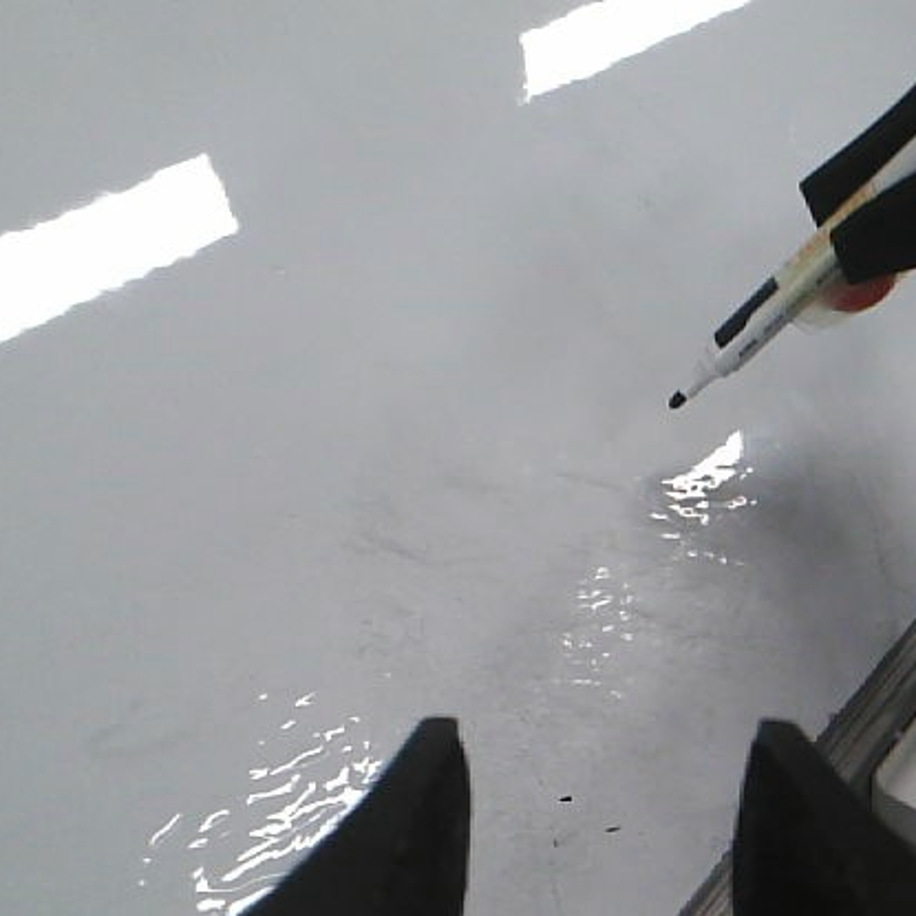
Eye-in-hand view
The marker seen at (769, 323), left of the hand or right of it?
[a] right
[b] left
[a] right

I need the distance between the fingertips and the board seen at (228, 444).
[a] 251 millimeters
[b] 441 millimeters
[a] 251 millimeters

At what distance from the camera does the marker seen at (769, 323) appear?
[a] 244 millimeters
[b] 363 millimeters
[b] 363 millimeters

